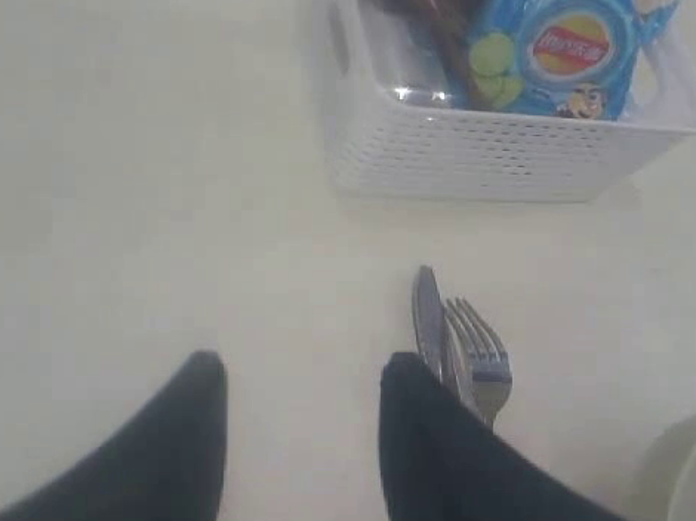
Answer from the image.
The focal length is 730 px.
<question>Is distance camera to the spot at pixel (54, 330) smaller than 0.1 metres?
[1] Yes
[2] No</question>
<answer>[2] No</answer>
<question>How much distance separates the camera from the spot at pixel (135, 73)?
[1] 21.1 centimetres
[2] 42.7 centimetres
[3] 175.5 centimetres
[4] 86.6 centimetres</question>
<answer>[2] 42.7 centimetres</answer>
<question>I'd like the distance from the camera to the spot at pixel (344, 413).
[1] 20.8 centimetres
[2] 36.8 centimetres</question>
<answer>[2] 36.8 centimetres</answer>
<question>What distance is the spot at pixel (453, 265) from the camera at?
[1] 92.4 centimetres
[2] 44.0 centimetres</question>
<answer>[2] 44.0 centimetres</answer>
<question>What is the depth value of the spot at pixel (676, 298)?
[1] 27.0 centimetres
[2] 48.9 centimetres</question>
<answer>[2] 48.9 centimetres</answer>
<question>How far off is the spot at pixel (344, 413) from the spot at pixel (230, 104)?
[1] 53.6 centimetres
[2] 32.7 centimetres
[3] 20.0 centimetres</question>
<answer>[3] 20.0 centimetres</answer>
